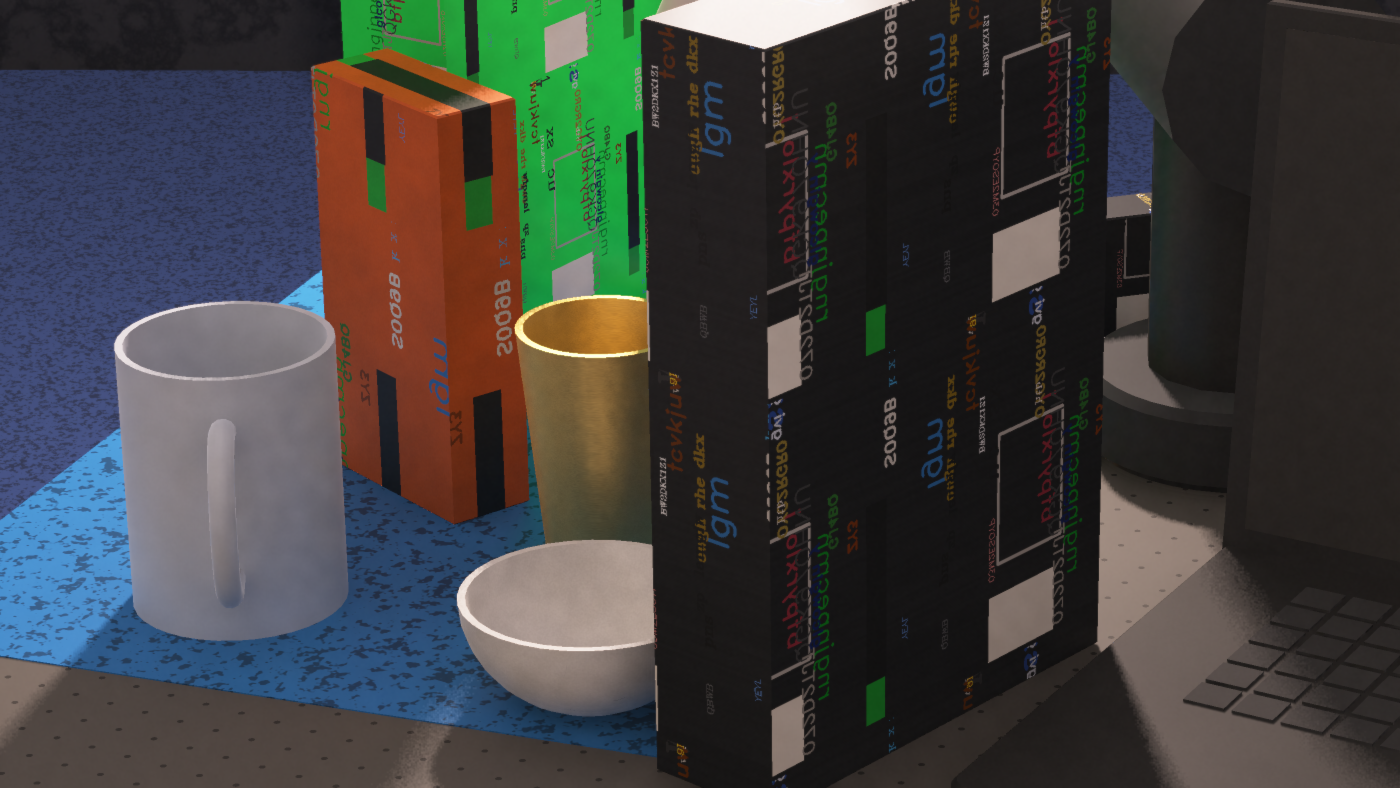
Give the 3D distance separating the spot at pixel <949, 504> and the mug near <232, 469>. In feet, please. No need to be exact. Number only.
1

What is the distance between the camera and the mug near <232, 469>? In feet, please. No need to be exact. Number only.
5

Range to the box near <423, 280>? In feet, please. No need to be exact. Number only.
5

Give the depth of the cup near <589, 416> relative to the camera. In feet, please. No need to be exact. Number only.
5

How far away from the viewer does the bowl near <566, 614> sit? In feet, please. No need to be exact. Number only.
5

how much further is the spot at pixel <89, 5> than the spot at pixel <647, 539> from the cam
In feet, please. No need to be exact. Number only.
10

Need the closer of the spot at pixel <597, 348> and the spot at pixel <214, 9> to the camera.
spot at pixel <597, 348>

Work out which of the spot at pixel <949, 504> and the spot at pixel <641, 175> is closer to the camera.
spot at pixel <949, 504>

